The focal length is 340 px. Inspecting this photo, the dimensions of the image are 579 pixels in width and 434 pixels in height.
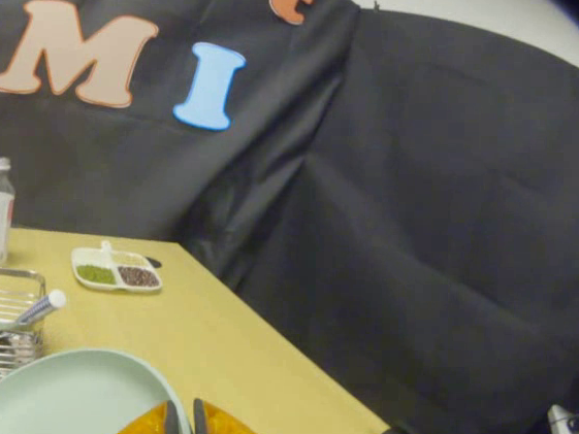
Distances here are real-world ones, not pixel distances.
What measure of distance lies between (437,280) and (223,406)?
25.08 inches

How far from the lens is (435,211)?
833mm

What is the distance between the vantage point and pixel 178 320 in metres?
0.502

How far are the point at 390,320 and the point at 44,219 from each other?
94.1 centimetres

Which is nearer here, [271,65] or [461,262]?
[461,262]

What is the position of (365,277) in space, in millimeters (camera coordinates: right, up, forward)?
(220, -184, 925)

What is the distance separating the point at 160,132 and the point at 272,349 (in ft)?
2.198

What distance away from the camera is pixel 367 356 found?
84.3cm

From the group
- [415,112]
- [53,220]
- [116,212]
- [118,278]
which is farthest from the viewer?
[415,112]

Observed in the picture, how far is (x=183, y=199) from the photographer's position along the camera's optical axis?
896 millimetres

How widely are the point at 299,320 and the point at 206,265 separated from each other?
0.360 metres

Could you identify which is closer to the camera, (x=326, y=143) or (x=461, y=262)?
(x=461, y=262)

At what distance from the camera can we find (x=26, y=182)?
623 millimetres

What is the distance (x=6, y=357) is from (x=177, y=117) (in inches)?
31.04

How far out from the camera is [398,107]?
96.6 centimetres

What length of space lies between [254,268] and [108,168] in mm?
655

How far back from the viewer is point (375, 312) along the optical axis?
0.873 metres

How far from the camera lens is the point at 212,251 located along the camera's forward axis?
3.374 feet

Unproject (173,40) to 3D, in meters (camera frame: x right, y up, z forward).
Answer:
(-0.258, 0.565, 0.765)

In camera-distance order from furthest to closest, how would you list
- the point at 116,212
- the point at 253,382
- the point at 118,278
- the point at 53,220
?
the point at 116,212
the point at 53,220
the point at 118,278
the point at 253,382

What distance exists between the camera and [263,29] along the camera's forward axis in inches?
36.68

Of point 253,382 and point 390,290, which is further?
point 390,290

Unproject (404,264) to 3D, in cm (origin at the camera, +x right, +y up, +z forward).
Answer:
(30.9, -12.8, 85.7)
